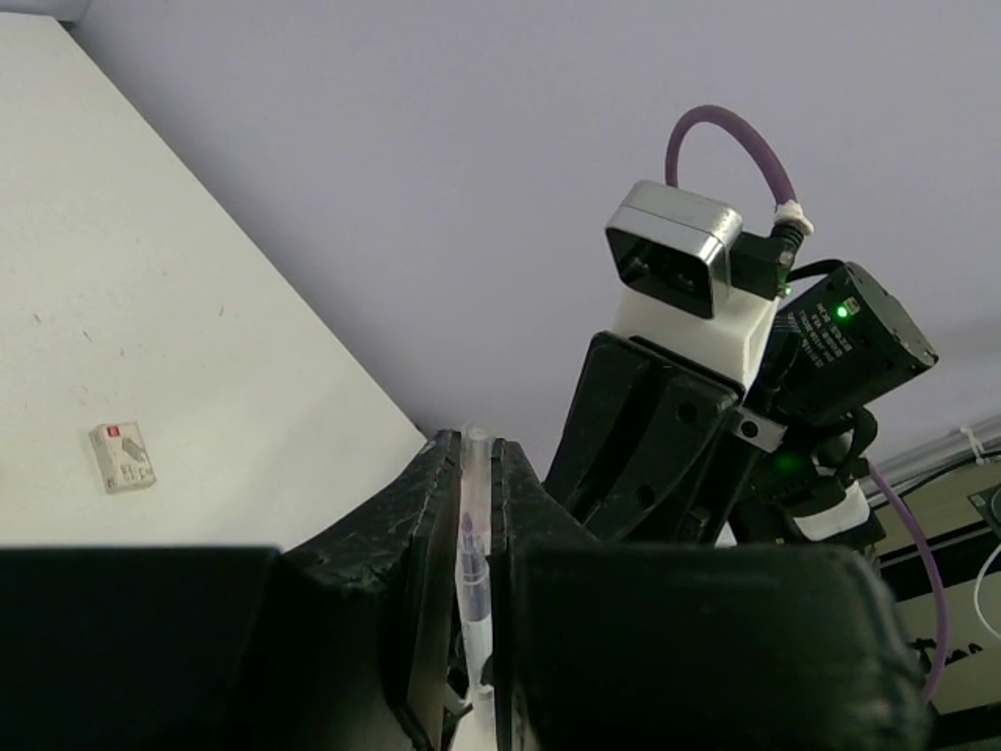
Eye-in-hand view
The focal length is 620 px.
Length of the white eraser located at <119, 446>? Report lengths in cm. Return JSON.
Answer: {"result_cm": 5.4}
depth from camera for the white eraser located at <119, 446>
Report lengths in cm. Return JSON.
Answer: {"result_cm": 47.4}
